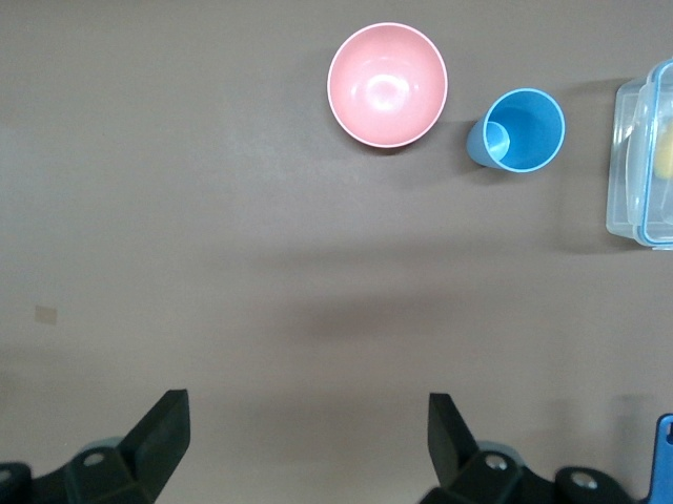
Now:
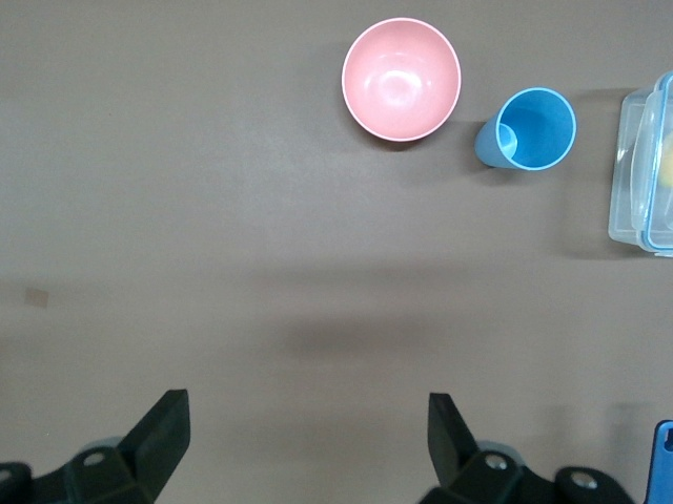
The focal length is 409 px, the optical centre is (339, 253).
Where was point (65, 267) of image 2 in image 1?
[71, 284]
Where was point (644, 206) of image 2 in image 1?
[639, 200]
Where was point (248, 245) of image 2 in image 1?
[246, 255]
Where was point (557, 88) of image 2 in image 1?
[547, 86]
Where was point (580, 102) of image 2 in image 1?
[574, 96]
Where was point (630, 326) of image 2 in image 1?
[631, 318]
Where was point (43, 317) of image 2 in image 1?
[53, 333]
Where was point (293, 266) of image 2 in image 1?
[291, 274]
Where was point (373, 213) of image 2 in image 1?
[367, 218]
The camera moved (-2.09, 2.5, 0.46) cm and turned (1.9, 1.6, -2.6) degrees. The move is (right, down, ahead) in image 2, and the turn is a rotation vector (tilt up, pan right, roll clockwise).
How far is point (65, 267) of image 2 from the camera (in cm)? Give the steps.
Same point in image 1: (71, 284)
Lens distortion: small
Without the rotation = (71, 284) rotated by (-1.9, -1.6, 2.6) degrees = (52, 286)
Shift in y = 286 − 267 = 19 px
Pixels from centre = 286 − 253 = 33 px
Depth = (focal length × move down − pixels from centre × move ahead) / shift = (409 × 2.5 − 33 × 0.46) / 19 = (1022.5 − 15.18) / 19 = 1007.32 / 19 = 53.0 cm
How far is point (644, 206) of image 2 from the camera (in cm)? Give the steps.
Same point in image 1: (639, 200)
Lens distortion: small
Without the rotation = (639, 200) rotated by (-1.9, -1.6, 2.6) degrees = (623, 228)
Shift in y = 228 − 206 = 22 px
Pixels from centre = 228 − 253 = -25 px
Depth = (focal length × move down − pixels from centre × move ahead) / shift = (409 × 2.5 − (-25) × 0.46) / 22 = (1022.5 − (-11.5)) / 22 = 1034 / 22 = 47.0 cm
